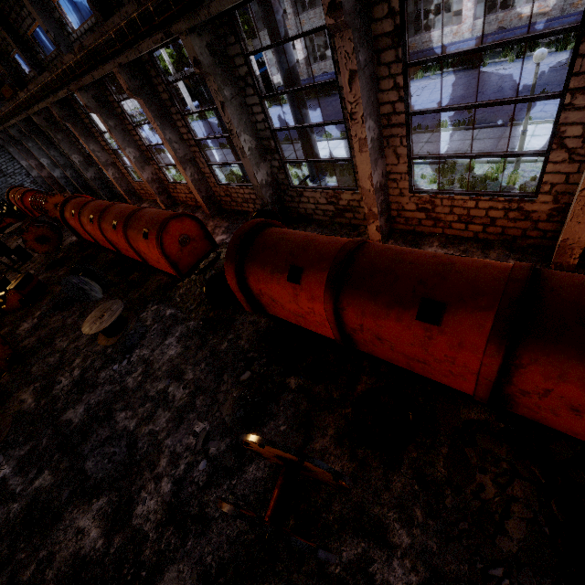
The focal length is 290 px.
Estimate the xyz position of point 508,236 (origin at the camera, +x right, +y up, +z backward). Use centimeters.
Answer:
(560, 146, -758)

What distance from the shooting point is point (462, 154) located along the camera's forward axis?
688 cm

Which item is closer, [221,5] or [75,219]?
[221,5]

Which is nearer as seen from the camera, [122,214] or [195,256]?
[195,256]

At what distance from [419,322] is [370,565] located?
3.81 metres

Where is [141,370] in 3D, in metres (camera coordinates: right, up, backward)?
(-4.64, -2.40, -8.97)

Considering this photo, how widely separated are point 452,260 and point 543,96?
3529 millimetres

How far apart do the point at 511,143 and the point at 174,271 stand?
1421 centimetres

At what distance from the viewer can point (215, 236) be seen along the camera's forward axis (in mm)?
13383

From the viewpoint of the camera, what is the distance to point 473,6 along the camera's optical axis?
59.9 ft

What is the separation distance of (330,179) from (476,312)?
1154cm

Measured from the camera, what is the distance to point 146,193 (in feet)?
63.5

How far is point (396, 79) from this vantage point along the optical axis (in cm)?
653

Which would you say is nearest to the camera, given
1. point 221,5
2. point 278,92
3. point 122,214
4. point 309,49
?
point 221,5

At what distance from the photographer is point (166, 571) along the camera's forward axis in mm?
5258

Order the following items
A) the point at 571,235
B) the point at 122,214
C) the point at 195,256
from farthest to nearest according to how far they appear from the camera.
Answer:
the point at 122,214
the point at 195,256
the point at 571,235

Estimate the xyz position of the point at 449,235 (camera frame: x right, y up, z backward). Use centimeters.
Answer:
(459, 167, -856)

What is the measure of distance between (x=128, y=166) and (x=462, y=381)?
2065 cm

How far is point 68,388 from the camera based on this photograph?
9555 millimetres

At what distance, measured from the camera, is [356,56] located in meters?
5.99

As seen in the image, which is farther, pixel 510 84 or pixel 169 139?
pixel 510 84

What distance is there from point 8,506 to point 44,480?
89 cm

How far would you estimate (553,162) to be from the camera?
598 centimetres
